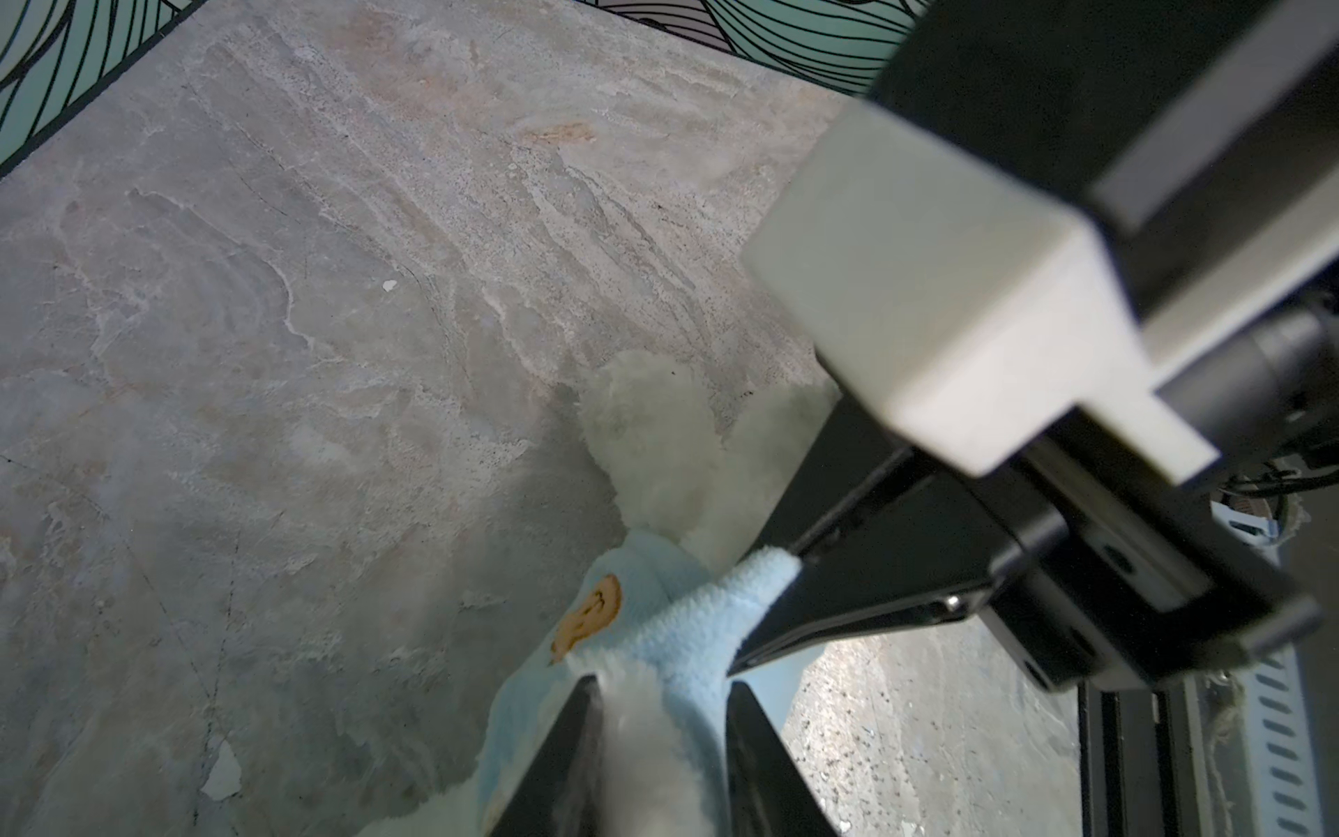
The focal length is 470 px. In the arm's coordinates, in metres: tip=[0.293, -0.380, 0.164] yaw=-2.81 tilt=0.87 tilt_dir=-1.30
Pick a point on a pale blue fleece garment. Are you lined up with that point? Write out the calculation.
Pale blue fleece garment: pixel (681, 626)
Where the gripper would land, going straight down: (655, 702)
Gap right in the image ≈ 0.006 m
Gap up in the image ≈ 0.014 m
Image right, in the arm's axes = (cos(yaw), sin(yaw)) = (cos(-2.81), sin(-2.81)) = (-0.946, -0.326)
Image up, in the arm's axes = (-sin(yaw), cos(yaw)) = (0.326, -0.946)
Move = gap right × image right + gap up × image up = 0.006 × (-0.946, -0.326) + 0.014 × (0.326, -0.946) = (-0.001, -0.015) m
Target = tip + move = (0.293, -0.380) + (-0.001, -0.015) = (0.292, -0.395) m
Length of the move = √((-0.001)² + (-0.015)²) = 0.015 m
Lined up (within 0.02 m)? 0.015 < 0.02, so yes
